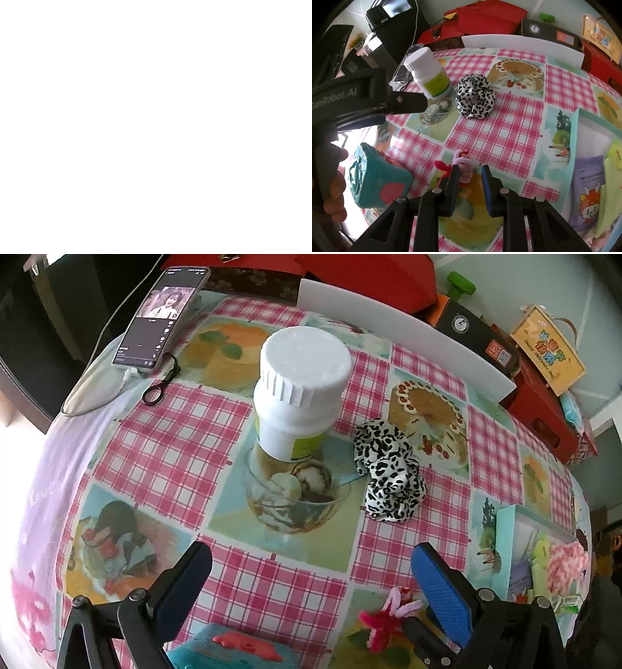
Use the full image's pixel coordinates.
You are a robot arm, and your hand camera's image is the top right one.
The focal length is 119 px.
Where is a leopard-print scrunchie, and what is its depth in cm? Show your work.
Position in the image: (475, 99)
Edge pixels: (456, 96), (495, 96)
Apparent size = 495 - 456 = 39 px
Real size ≈ 5.7 cm
Depth = focal length * real size / apparent size = 119 * 5.7 / 39 = 17.4 cm
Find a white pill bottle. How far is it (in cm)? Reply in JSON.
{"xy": [428, 73], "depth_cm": 16.7}
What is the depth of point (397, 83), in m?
0.32
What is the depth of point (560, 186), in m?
0.10
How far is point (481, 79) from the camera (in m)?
0.17
